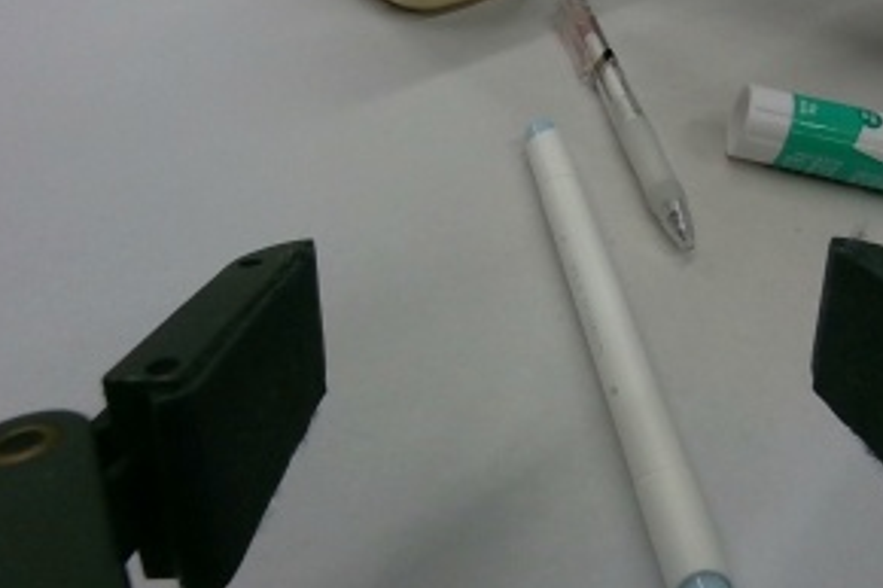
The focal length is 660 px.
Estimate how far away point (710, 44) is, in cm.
28.7
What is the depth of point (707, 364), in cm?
16.9
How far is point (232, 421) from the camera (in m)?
0.070
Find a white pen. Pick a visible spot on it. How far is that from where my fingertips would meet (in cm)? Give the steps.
Where the fingertips would meet: at (577, 266), depth: about 11.2 cm
White pen: at (680, 528), depth: about 13.0 cm
Forward = object depth - fingertip depth = 13.0 - 11.2 = 1.8 cm
Right of the fingertips: about 2.2 cm
Down from the fingertips: about 5.3 cm
Straight-line distance = sqrt(forward^2 + right^2 + down^2) = sqrt(1.8^2 + 2.2^2 + 5.3^2) = 6.0 cm
